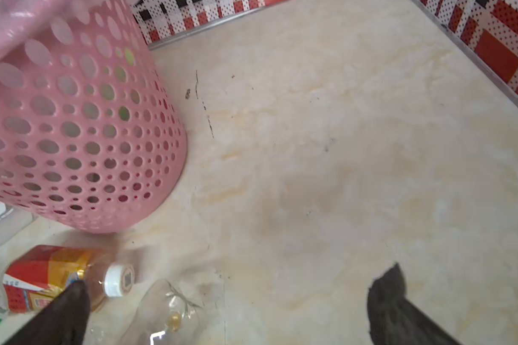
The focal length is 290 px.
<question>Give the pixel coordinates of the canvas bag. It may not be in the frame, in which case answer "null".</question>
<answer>null</answer>
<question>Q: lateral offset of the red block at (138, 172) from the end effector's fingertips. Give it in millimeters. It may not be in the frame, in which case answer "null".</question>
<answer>null</answer>
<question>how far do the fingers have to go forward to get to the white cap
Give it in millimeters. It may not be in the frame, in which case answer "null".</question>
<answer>139 mm</answer>
